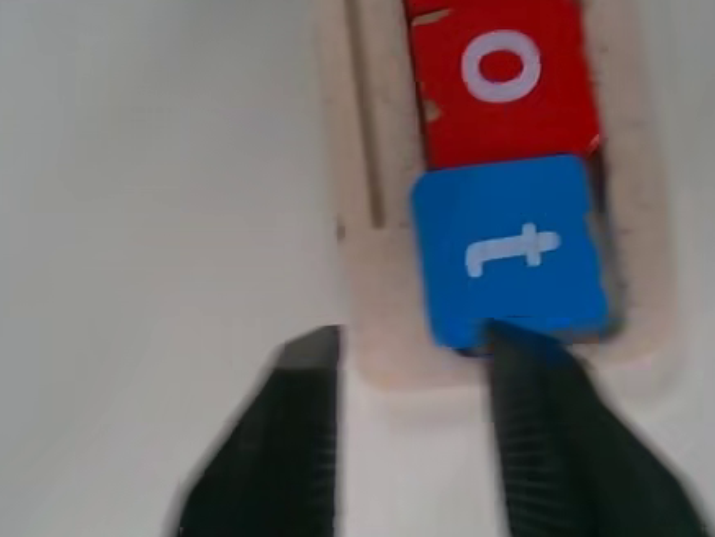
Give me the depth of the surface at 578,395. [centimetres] 7.1 cm
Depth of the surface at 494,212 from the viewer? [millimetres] 112 mm
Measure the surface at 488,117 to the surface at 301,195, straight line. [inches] 1.8 in
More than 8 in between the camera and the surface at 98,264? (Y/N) N
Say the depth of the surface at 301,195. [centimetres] 14.5 cm
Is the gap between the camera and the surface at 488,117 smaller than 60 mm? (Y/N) N
